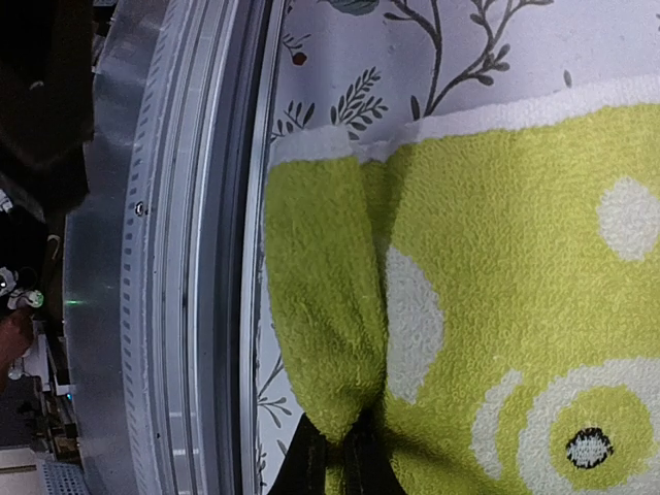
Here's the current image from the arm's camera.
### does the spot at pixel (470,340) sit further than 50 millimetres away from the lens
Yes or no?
Yes

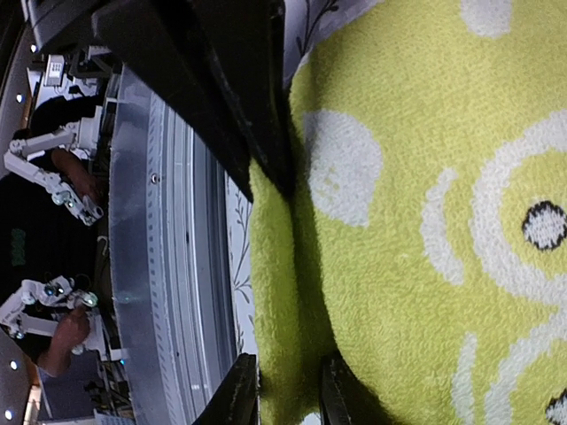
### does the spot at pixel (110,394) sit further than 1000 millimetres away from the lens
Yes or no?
Yes

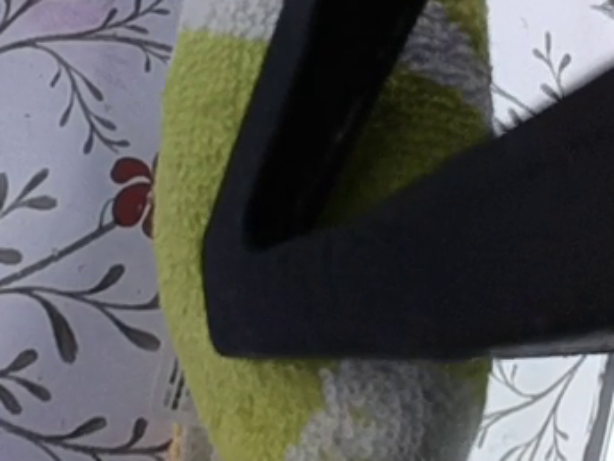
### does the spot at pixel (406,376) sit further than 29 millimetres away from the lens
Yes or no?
Yes

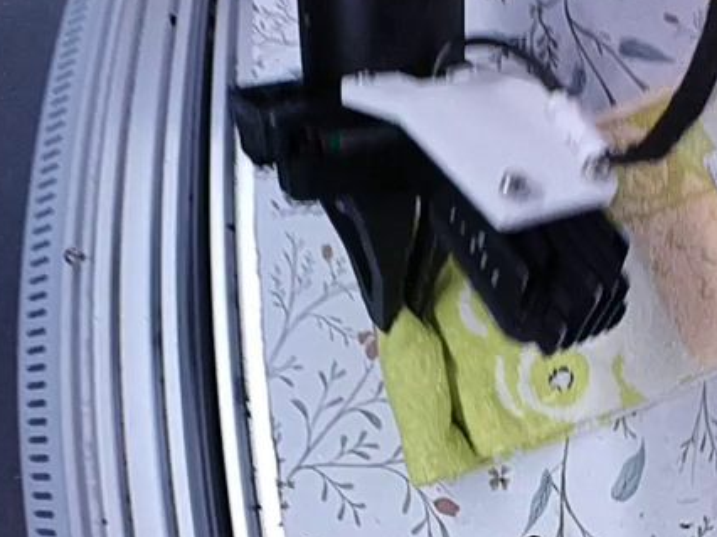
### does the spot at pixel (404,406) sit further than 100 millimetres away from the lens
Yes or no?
Yes

